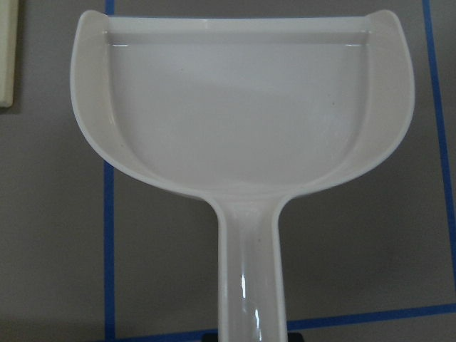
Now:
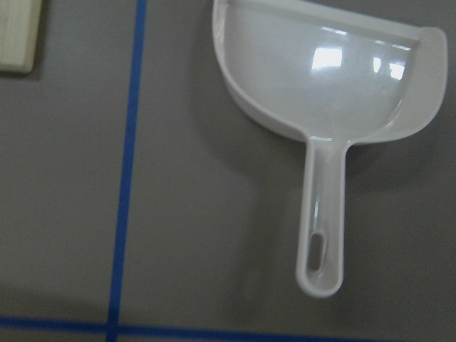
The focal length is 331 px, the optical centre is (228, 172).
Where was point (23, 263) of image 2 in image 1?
[27, 273]
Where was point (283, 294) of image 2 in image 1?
hidden
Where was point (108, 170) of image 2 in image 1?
[95, 182]
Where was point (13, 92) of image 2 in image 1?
out of view
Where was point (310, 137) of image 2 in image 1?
moved
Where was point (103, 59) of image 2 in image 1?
hidden
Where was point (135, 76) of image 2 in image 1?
hidden
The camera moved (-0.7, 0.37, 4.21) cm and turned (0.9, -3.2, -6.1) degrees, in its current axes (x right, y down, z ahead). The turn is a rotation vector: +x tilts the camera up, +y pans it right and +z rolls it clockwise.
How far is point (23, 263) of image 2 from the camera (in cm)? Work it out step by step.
In image 1: (27, 273)
Lens distortion: small
Corrected for the turn = (27, 273) rotated by (-0.9, 3.2, 6.1) degrees = (41, 255)
Disparity in x = 41 − 23 = 18 px
Pixels from centre = 41 − 228 = -187 px
Depth = (focal length × move right − pixels from centre × move ahead) ÷ disparity = (331 × (-0.7) − (-187) × 4.21) ÷ 18 = (-231.7 − (-787.27)) ÷ 18 = 555.57 ÷ 18 = 30.9 cm
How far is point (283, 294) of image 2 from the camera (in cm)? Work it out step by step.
In image 1: hidden, so can't triangulate
Estimated depth ≈ 31.7 cm
